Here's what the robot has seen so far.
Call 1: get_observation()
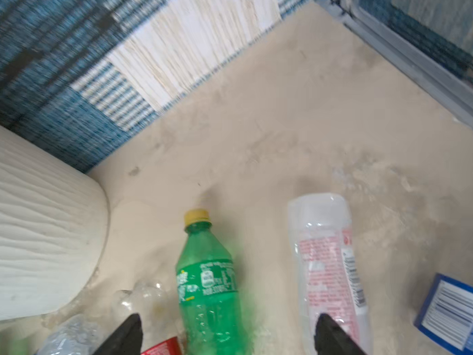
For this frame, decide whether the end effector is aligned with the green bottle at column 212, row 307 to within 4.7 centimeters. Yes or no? No.
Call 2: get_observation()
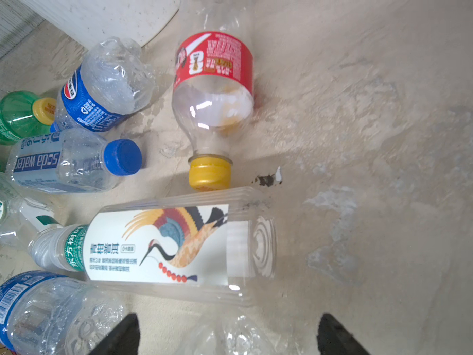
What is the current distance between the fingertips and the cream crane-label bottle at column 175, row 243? Around 5.1 centimeters.
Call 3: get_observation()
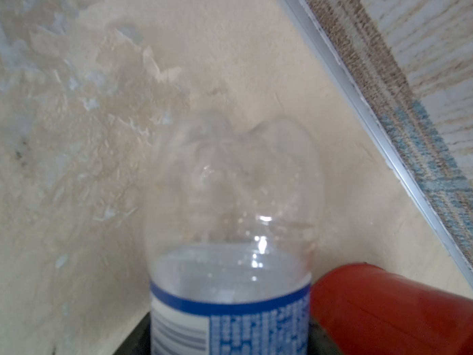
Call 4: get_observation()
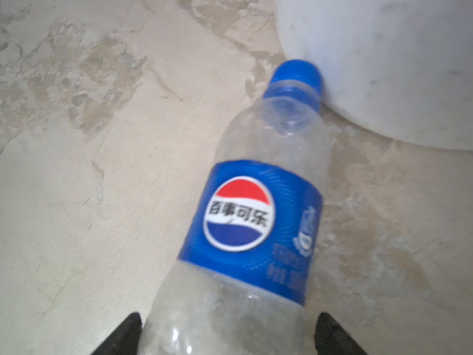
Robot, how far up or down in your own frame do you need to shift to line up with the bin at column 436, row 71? Up: 9.0 centimeters.
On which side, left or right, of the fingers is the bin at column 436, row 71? Right.
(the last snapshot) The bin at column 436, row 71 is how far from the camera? Around 8.6 centimeters.
